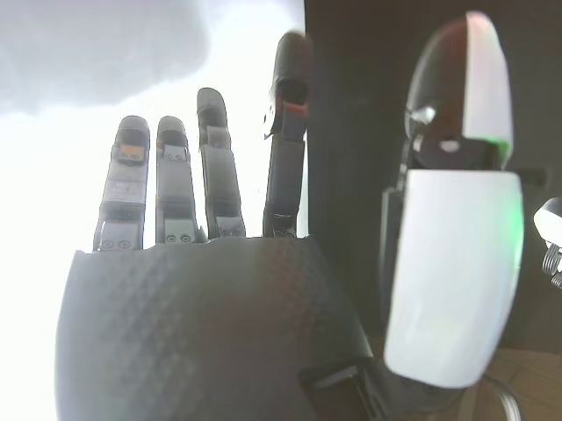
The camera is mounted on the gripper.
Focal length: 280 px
[INFO] the point at x=239, y=37 distance from lens: 34 centimetres.
[INFO] the point at x=46, y=51 observed depth: 21 centimetres.
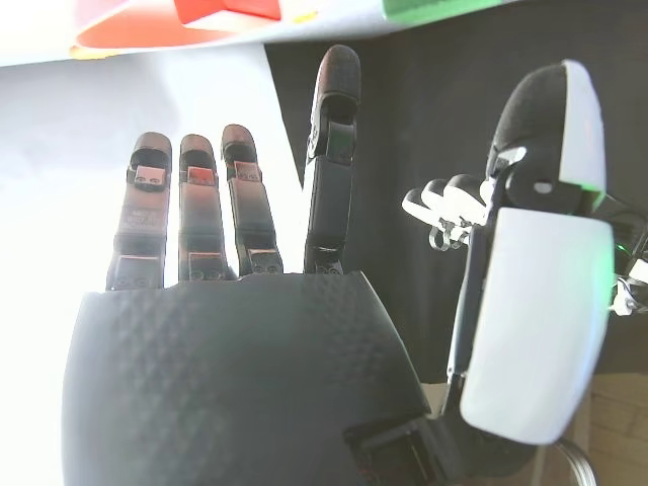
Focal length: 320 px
[INFO] the point at x=370, y=59 distance from lens: 61 centimetres.
[INFO] the point at x=31, y=296 observed depth: 33 centimetres.
